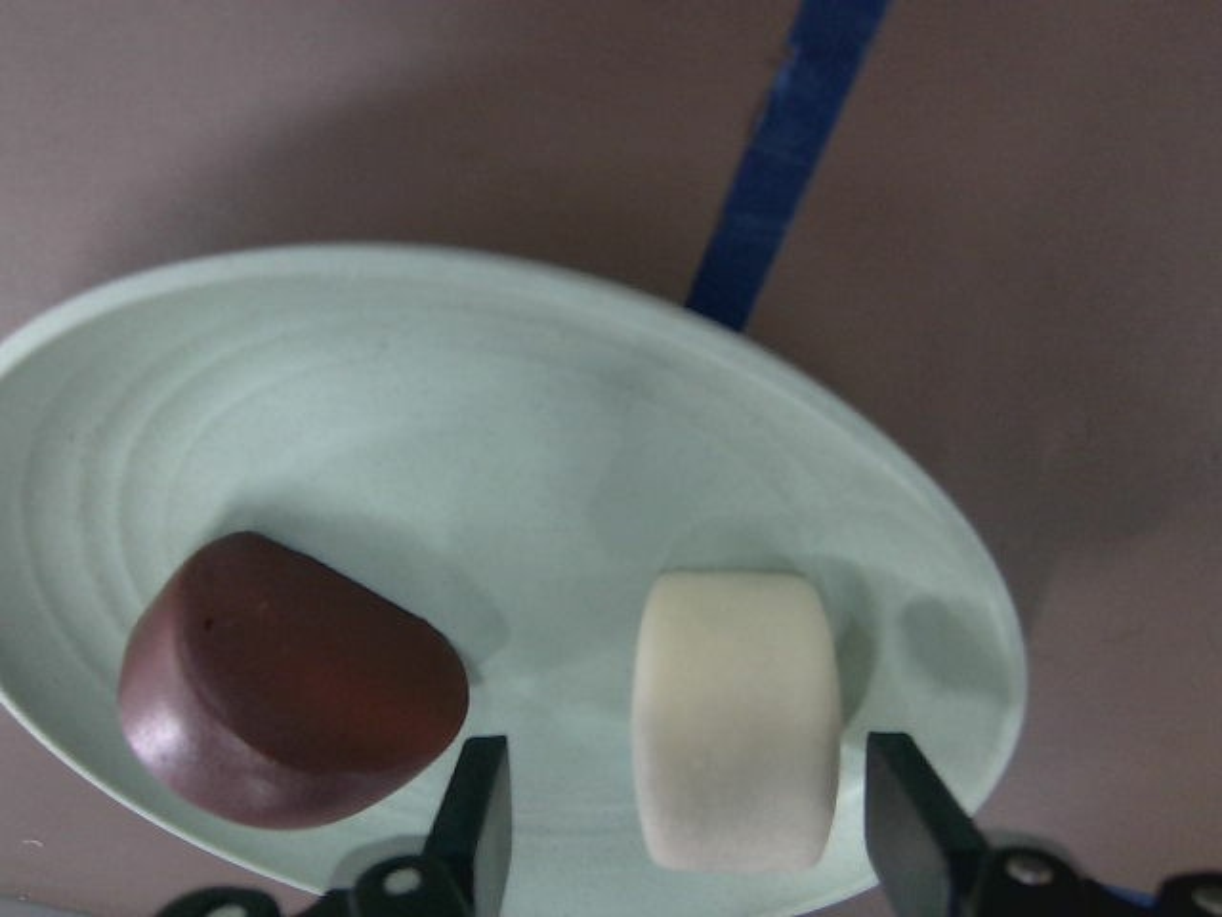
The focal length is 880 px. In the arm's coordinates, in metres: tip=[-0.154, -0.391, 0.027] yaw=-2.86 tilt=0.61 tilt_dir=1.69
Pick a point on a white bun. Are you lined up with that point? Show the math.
White bun: pixel (736, 717)
Spot straight below the gripper: (684, 778)
Error right in the image ~ 0.008 m
Error up in the image ~ 0.021 m
Image right, in the arm's axes = (cos(yaw), sin(yaw)) = (cos(-2.86), sin(-2.86)) = (-0.961, -0.278)
Image up, in the arm's axes = (-sin(yaw), cos(yaw)) = (0.278, -0.961)
Move = error right * image right + error up * image up = 0.008 * (-0.961, -0.278) + 0.021 * (0.278, -0.961) = (-0.002, -0.022) m
Goal = tip + move = (-0.154, -0.391) + (-0.002, -0.022) = (-0.156, -0.413) m
Distance to move = sqrt((-0.002)**2 + (-0.022)**2) = 0.022 m
Lined up (within 0.02 m)? 0.022 >= 0.02, so no
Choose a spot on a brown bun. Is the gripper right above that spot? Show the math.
Brown bun: pixel (287, 682)
Spot straight below the gripper: (684, 778)
Error right in the image ~ -0.071 m
Error up in the image ~ 0.017 m
Image right, in the arm's axes = (cos(yaw), sin(yaw)) = (cos(-2.86), sin(-2.86)) = (-0.961, -0.278)
Image up, in the arm's axes = (-sin(yaw), cos(yaw)) = (0.278, -0.961)
Move = error right * image right + error up * image up = -0.071 * (-0.961, -0.278) + 0.017 * (0.278, -0.961) = (0.073, 0.003) m
Goal = tip + move = (-0.154, -0.391) + (0.073, 0.003) = (-0.081, -0.388) m
Distance to move = sqrt(0.073**2 + 0.003**2) = 0.073 m
Lined up (within 0.02 m)? 0.073 >= 0.02, so no
